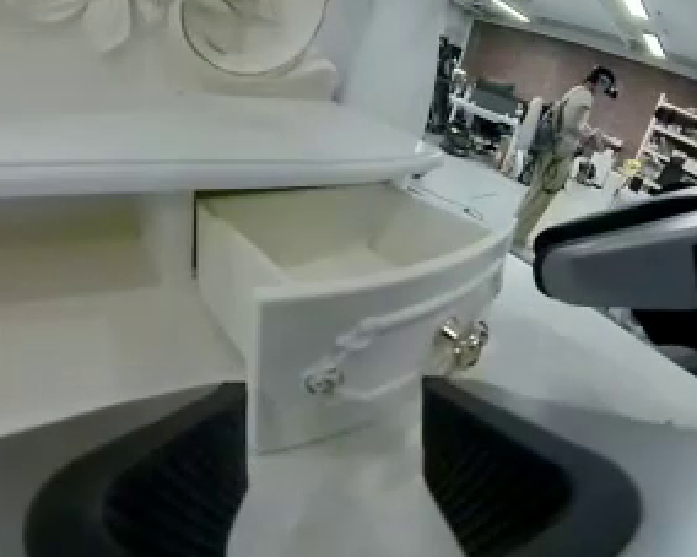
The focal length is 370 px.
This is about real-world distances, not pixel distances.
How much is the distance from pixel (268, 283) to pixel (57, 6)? ~20.3 centimetres
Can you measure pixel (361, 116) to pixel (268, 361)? The distance is about 23.8 centimetres.
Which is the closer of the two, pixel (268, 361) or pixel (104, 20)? pixel (268, 361)
